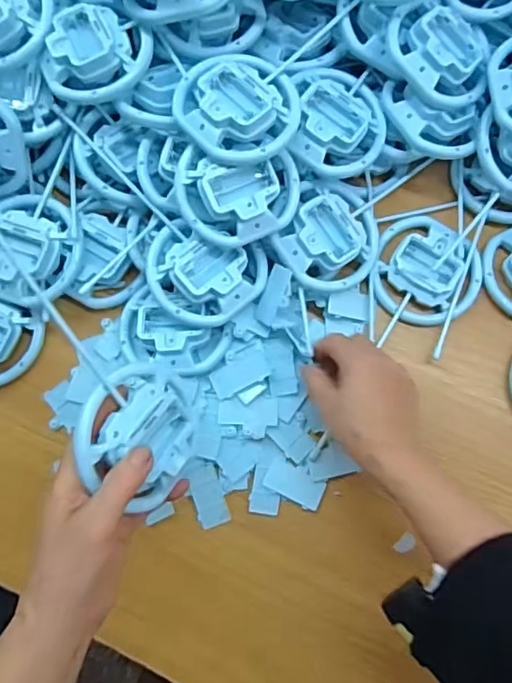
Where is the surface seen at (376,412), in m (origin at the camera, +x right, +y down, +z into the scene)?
(0.089, 0.050, 0.413)

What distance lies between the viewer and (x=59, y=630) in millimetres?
357

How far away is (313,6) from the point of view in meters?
0.51

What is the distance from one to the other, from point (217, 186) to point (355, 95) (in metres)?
0.16

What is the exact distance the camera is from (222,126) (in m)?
0.45

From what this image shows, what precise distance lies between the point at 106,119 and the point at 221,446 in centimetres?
32.3

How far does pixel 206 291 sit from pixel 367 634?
319 millimetres

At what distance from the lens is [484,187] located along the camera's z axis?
527mm

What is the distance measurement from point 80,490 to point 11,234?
24.4 cm

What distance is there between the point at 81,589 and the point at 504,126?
1.564 ft

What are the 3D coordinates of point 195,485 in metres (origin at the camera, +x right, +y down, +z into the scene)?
(-0.052, 0.124, 0.513)

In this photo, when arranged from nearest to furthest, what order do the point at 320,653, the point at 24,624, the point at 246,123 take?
the point at 24,624 < the point at 246,123 < the point at 320,653

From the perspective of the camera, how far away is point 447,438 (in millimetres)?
511

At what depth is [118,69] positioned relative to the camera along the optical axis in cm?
48.7

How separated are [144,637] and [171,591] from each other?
1.49 inches

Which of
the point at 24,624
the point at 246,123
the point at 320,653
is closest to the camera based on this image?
the point at 24,624

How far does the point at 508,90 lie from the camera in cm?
45.4

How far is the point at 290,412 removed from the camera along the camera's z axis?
51.3 cm

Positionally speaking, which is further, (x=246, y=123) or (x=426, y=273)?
(x=426, y=273)

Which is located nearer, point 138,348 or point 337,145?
point 337,145

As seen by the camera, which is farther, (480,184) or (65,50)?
(480,184)

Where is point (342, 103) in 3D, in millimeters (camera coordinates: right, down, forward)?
(77, -213, 482)

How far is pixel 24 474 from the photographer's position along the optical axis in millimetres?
530
